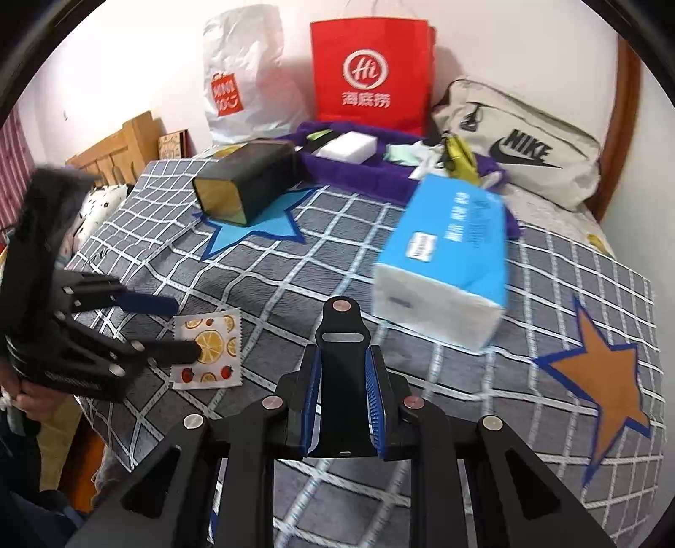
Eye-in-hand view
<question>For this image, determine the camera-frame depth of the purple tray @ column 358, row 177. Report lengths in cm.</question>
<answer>Approx. 29.8 cm</answer>
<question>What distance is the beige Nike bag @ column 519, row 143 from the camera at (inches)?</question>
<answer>Approx. 12.6 in</answer>
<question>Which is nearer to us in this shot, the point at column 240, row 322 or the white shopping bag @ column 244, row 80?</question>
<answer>The point at column 240, row 322</answer>
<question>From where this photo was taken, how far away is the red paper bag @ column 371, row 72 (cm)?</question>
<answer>Approx. 36.0 cm</answer>
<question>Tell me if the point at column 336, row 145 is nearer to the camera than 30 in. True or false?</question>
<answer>True</answer>
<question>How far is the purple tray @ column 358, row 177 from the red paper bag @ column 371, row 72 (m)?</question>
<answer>Approx. 0.275 m</answer>
